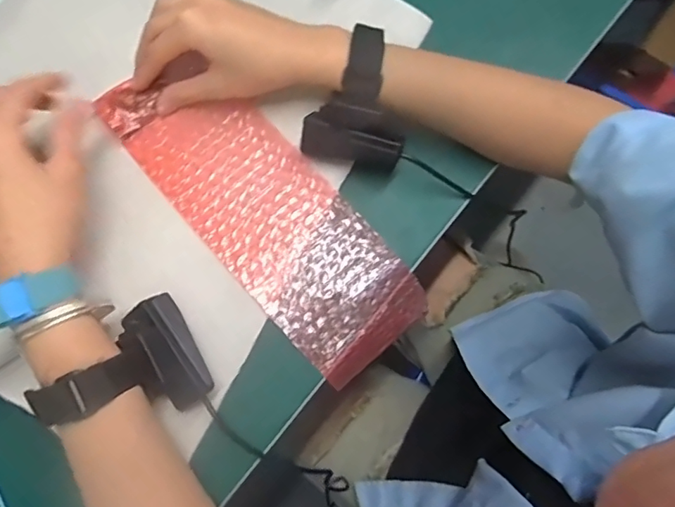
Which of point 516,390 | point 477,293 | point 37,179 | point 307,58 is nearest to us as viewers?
point 37,179

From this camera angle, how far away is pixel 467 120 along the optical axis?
14.38 inches

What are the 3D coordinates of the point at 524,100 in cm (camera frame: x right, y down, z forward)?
(12.9, -10.6, 35.2)

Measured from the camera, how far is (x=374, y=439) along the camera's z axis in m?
0.563

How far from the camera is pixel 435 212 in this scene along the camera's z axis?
385mm

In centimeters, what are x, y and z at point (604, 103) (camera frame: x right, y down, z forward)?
(18.3, -10.3, 34.8)

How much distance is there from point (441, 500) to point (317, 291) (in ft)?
0.844

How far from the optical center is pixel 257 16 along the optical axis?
13.74 inches

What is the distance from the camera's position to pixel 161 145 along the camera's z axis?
0.387 m

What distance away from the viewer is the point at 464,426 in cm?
49.5

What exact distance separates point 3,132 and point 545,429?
0.386 m

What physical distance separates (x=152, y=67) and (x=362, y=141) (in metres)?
0.165

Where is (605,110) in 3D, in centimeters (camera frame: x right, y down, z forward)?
(18.2, -9.7, 34.6)

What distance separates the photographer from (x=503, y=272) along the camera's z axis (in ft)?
1.977

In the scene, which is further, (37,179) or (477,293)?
(477,293)

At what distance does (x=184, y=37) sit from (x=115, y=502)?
0.285 m

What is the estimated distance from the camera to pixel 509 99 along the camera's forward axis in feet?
1.156

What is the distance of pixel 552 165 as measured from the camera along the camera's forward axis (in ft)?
1.184

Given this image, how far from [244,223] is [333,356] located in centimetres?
11.2

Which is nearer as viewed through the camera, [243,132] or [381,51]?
[381,51]

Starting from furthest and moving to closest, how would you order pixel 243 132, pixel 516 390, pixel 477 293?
1. pixel 477 293
2. pixel 516 390
3. pixel 243 132

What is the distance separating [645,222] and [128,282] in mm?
341
